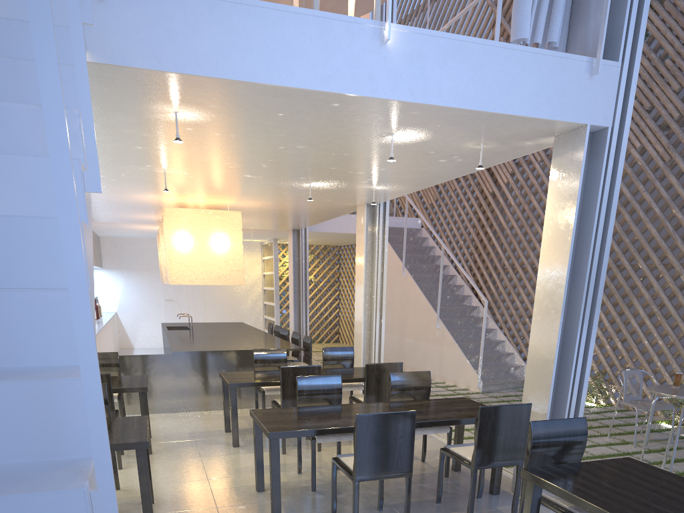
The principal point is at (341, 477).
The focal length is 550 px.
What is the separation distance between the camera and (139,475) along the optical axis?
1668 millimetres

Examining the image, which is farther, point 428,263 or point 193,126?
point 428,263

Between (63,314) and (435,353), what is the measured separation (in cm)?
418

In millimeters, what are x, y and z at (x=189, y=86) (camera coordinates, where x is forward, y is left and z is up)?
(1370, 381, 975)

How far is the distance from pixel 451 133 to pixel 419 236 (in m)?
3.92

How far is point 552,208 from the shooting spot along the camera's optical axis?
1.82 meters

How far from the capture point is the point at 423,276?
16.1 ft

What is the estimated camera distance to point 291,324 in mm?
5294

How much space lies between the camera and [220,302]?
6.77 m

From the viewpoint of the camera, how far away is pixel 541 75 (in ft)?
5.09

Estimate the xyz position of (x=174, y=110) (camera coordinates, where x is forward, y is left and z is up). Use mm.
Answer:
(1564, 476, 1044)

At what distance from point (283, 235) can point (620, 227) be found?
130 inches

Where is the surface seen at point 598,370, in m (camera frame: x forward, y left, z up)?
(3.83, -1.79, 0.75)

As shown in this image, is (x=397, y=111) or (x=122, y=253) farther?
(x=122, y=253)

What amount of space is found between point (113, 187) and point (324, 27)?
6.41 ft

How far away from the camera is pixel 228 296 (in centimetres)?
678

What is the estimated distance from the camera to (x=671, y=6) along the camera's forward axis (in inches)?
121

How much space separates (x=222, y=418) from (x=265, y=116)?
1.87m

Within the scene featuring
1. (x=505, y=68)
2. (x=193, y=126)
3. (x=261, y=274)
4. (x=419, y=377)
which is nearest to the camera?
(x=505, y=68)

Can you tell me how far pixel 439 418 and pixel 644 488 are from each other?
79 centimetres

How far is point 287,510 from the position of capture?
77.4 inches

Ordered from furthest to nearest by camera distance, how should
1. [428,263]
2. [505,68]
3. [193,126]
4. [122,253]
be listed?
[122,253] → [428,263] → [193,126] → [505,68]

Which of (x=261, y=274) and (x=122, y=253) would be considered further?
(x=261, y=274)
